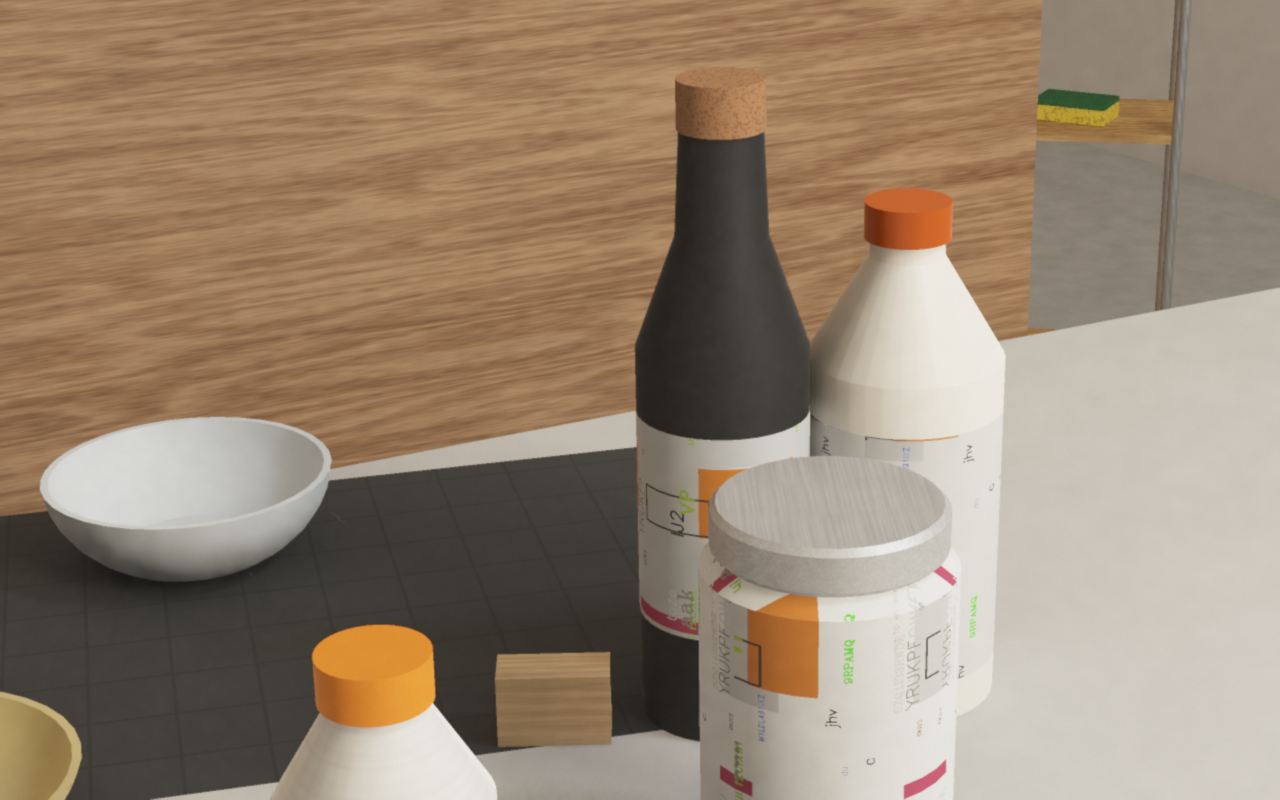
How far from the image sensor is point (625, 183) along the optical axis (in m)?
1.465

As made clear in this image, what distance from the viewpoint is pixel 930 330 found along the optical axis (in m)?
0.772

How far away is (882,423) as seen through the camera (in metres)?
0.775

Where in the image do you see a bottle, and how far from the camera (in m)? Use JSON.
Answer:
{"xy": [709, 370], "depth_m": 0.755}

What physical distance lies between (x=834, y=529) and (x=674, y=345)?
0.133 m

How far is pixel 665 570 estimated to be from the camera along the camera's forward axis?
2.589ft

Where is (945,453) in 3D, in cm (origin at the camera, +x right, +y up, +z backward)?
(10.4, -1.8, -77.9)

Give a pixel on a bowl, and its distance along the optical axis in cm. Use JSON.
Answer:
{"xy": [187, 492], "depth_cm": 99.3}

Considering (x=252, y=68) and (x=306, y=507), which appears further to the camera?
(x=252, y=68)

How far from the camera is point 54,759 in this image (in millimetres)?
764

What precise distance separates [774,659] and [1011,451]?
42.6cm

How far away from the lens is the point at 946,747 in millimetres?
674

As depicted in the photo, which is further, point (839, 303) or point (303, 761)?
point (839, 303)

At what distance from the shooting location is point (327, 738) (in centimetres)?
57.0

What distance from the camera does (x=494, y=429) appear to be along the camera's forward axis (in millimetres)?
1481

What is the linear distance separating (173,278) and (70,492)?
1.354 feet

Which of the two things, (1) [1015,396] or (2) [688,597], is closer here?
(2) [688,597]

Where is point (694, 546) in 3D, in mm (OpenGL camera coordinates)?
(19, -50, -779)

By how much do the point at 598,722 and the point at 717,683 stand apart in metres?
0.144
